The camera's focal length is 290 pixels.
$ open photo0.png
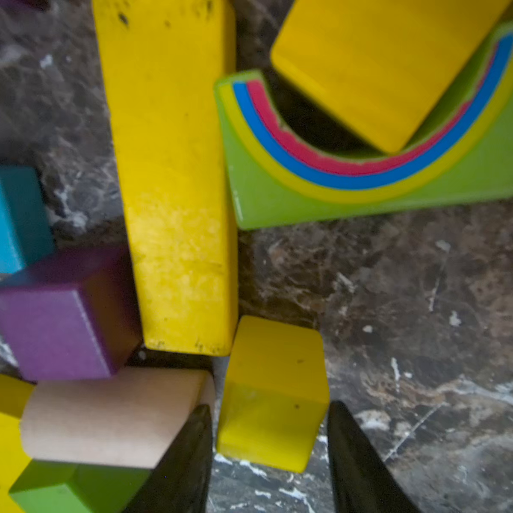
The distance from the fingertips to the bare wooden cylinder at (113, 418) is 0.05 m.
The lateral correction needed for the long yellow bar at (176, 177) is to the left.
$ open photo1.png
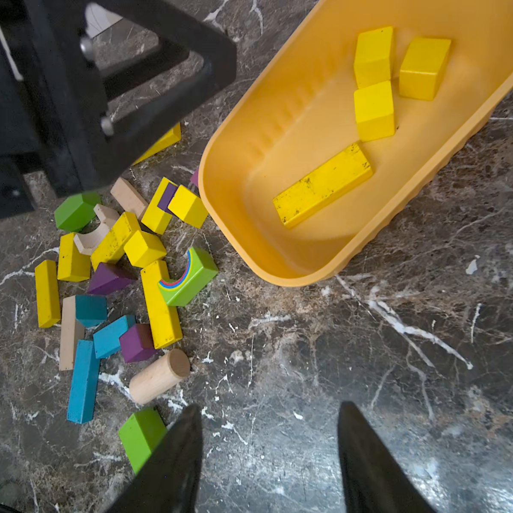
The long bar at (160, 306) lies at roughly 0.32 m from the camera.
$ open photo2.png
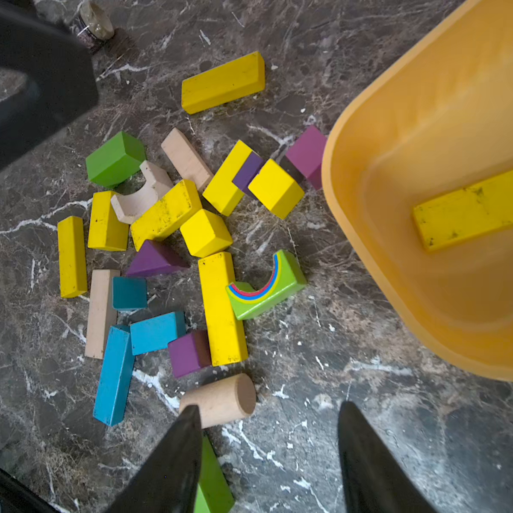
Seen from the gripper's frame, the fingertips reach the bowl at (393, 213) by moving 0.09 m right, 0.02 m up and 0.14 m forward.
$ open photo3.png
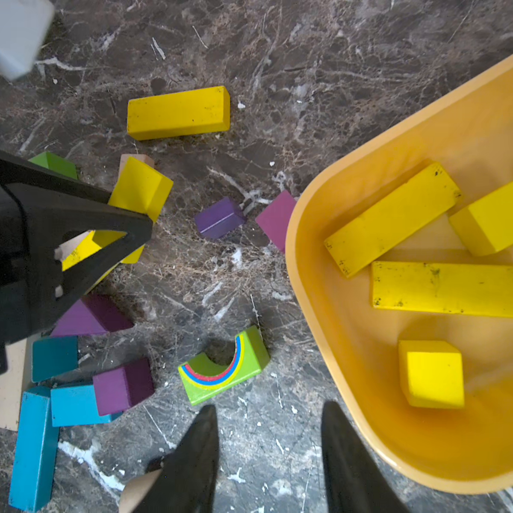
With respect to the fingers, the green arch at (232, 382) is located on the left.
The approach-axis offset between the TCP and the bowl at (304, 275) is 0.08 m.
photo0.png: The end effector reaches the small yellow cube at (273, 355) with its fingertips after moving 0.00 m right, 0.02 m up and 0.01 m forward.
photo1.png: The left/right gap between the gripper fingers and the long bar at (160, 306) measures 0.12 m left.
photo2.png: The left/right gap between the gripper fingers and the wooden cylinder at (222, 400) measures 0.04 m left.
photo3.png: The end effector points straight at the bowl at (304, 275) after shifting 0.02 m right and 0.00 m up.
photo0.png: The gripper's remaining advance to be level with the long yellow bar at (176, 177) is 0.01 m.
